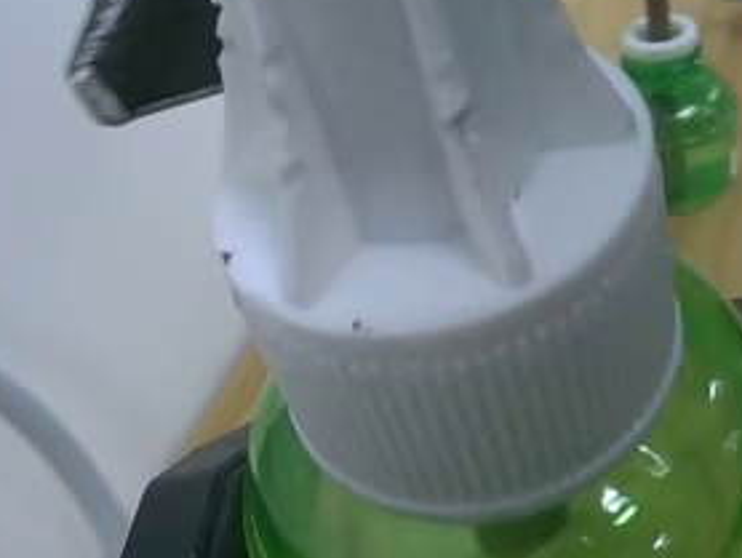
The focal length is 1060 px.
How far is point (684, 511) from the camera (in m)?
0.073
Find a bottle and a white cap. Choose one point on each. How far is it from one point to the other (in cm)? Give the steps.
Bottle: pixel (524, 492), depth: about 6.5 cm
White cap: pixel (441, 225), depth: about 6.1 cm
Offset across the image: about 1.7 cm
Depth offset = 6.5 - 6.1 = 0.4 cm
Total distance = sqrt(offset across the image^2 + depth offset^2) = sqrt(1.7^2 + 0.4^2) = 1.7 cm
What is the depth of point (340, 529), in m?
0.072
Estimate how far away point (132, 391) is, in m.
0.266
